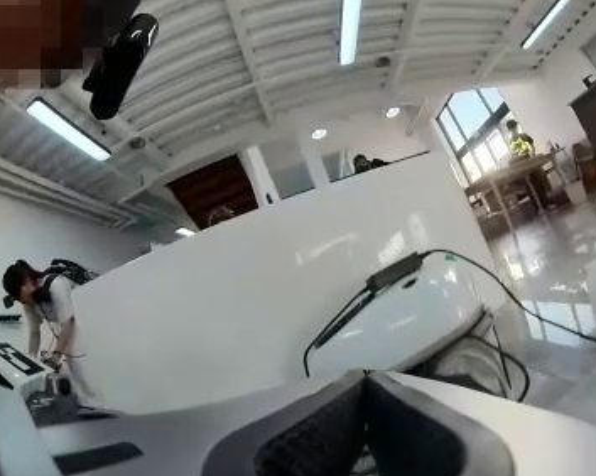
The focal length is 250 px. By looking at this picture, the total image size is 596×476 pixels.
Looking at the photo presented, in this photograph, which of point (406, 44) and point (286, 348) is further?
point (406, 44)

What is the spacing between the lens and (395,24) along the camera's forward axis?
8.116 ft

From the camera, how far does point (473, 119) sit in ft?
13.102

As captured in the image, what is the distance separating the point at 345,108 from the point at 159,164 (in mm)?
2910

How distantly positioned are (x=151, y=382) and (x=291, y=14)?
3120 mm

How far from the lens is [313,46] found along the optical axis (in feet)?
8.801

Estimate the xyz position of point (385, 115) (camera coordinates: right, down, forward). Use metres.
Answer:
(1.513, -2.282, 4.233)

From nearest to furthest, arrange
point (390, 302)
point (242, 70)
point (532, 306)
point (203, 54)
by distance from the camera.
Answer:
point (390, 302) → point (532, 306) → point (203, 54) → point (242, 70)

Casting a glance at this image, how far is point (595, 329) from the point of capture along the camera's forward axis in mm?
251

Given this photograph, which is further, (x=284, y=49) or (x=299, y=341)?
(x=284, y=49)

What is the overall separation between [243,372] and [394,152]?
442.7cm

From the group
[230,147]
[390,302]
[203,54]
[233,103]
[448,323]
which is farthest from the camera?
[230,147]

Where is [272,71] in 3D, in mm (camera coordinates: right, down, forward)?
(-399, -2054, 2946)

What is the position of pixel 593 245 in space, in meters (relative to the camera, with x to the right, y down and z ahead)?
(1.183, 0.020, 0.600)

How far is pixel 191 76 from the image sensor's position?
2.660 metres

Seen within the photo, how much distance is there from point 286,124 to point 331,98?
2.709 ft

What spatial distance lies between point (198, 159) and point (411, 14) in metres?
3.412

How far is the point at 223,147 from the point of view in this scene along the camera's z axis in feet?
12.348

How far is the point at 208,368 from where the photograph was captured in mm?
686

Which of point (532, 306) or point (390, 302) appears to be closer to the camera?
point (390, 302)

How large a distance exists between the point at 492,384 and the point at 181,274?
2.532ft

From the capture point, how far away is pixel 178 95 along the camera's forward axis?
2852 mm

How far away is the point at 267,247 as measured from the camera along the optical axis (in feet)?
2.403
